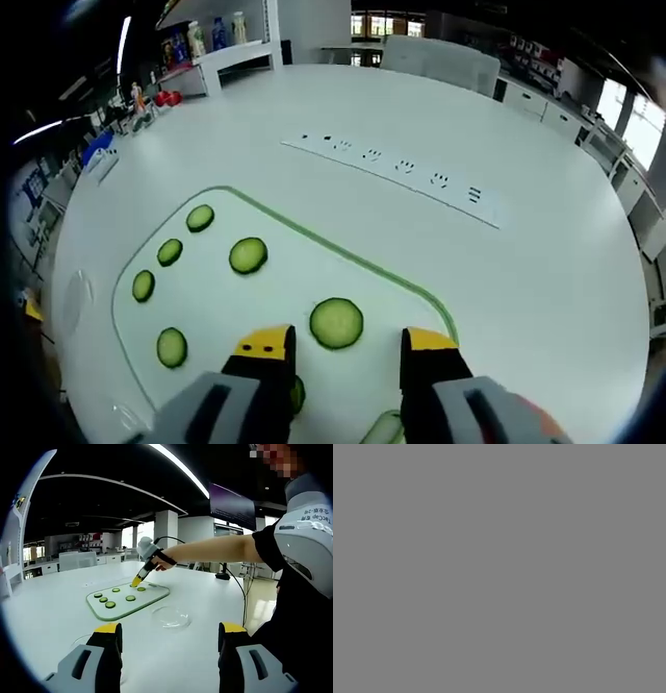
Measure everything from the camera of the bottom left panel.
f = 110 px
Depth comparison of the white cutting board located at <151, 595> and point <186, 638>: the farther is the white cutting board located at <151, 595>.
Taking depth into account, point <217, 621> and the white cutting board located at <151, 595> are 23.1 cm apart.
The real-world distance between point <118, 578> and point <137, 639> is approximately 46.6 cm.
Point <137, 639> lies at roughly 17.8 cm from the camera.
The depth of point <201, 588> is 47.2 cm.
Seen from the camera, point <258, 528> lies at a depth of 319.2 cm.
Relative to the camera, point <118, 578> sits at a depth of 57.4 cm.
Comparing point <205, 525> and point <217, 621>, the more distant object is point <205, 525>.
